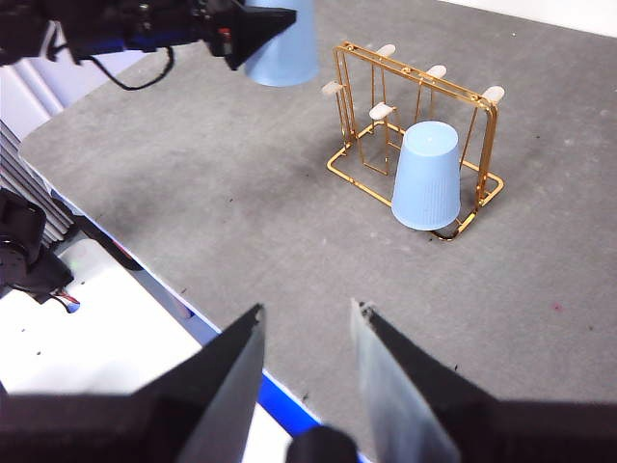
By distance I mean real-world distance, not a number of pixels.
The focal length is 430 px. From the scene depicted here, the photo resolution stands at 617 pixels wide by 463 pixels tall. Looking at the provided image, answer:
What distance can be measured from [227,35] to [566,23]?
0.655 metres

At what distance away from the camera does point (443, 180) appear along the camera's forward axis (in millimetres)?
465

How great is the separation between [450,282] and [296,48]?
12.38 inches

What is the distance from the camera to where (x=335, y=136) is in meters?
0.698

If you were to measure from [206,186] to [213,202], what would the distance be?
1.41 inches

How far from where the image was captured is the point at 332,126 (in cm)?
71.3

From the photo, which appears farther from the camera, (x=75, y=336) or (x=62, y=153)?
(x=62, y=153)

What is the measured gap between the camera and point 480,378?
44.9 cm

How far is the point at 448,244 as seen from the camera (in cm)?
54.8

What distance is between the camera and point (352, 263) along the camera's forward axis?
0.554 meters

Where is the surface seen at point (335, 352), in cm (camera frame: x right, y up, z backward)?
(2.2, -13.8, -49.0)

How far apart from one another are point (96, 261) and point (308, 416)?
0.375m

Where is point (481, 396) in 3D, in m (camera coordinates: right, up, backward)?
(0.031, -0.031, -0.081)

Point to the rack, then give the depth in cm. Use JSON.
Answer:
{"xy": [414, 105], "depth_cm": 71.0}

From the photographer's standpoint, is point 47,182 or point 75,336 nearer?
point 75,336

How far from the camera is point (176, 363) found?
1.683 ft

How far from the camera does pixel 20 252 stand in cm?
52.3

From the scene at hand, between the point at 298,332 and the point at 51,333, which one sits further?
the point at 51,333
